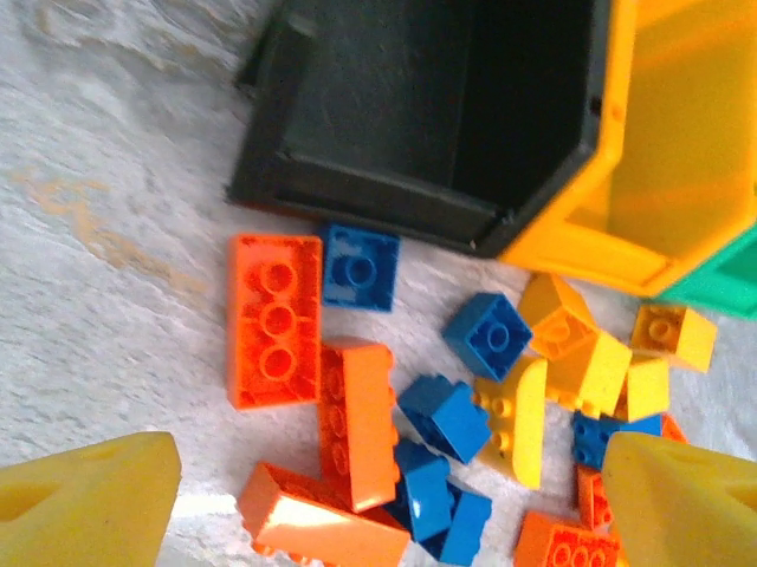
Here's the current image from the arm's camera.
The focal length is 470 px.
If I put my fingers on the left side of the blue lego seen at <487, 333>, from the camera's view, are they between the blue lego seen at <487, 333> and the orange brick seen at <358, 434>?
yes
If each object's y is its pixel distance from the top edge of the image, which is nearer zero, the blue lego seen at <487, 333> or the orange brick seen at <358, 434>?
the blue lego
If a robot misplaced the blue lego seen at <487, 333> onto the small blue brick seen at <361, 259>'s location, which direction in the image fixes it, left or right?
right
